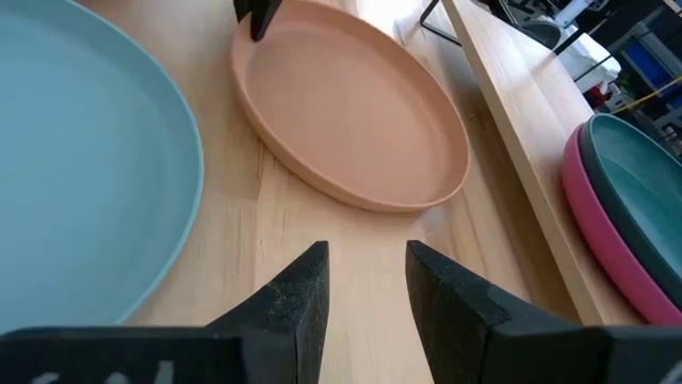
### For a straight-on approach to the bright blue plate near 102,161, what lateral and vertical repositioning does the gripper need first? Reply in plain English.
About 115 millimetres to the left and 16 millimetres up.

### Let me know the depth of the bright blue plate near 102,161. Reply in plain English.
The bright blue plate near 102,161 sits about 152 millimetres away.

